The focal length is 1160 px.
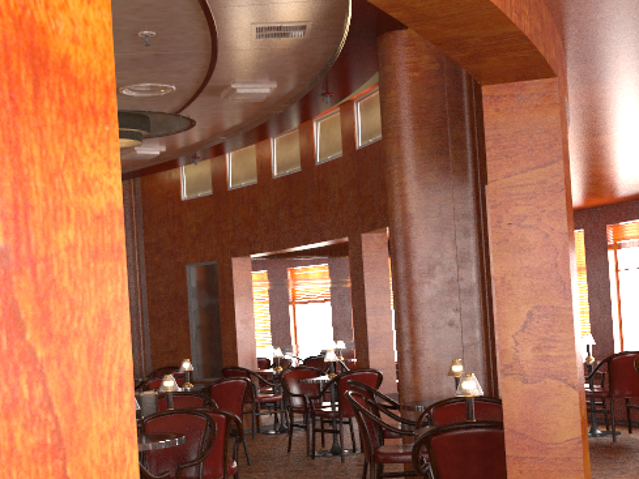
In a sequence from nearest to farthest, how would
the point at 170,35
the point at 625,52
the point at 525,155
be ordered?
the point at 525,155 → the point at 625,52 → the point at 170,35

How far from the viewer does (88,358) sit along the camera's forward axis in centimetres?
146

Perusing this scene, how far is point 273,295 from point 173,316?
1.39 meters

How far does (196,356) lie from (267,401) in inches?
65.6

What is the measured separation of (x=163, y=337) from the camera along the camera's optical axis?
14.6m

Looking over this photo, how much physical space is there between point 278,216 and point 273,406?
2571 mm

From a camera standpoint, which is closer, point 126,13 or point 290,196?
point 126,13

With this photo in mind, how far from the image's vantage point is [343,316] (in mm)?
14628

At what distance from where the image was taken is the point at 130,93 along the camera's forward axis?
9.55 m

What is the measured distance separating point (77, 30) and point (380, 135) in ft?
29.7

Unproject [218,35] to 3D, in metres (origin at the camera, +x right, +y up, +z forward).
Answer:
(-0.67, 1.36, 7.85)

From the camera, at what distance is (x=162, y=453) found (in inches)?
251

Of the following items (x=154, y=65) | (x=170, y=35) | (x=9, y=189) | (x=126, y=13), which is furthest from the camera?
(x=154, y=65)

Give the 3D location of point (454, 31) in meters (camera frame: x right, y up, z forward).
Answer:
(0.38, 0.59, 3.31)

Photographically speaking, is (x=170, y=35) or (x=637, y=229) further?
(x=637, y=229)

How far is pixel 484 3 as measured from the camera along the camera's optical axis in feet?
9.91

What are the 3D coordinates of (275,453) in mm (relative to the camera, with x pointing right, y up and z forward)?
(-431, -2075, 11136)

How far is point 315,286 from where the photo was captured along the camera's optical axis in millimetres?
14394

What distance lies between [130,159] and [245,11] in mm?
6161

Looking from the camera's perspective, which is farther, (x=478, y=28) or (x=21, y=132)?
(x=478, y=28)

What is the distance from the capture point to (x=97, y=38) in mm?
1528

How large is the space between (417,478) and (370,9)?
3044 mm

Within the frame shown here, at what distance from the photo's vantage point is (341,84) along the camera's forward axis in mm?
9432
